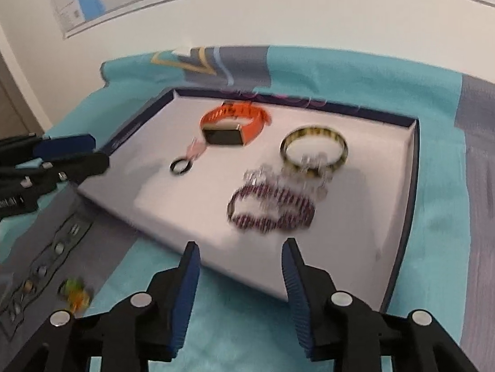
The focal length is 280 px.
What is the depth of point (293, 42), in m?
0.330
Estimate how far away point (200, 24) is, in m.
0.383
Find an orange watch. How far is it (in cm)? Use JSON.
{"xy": [216, 134], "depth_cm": 26.9}
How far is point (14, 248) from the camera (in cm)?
24.3
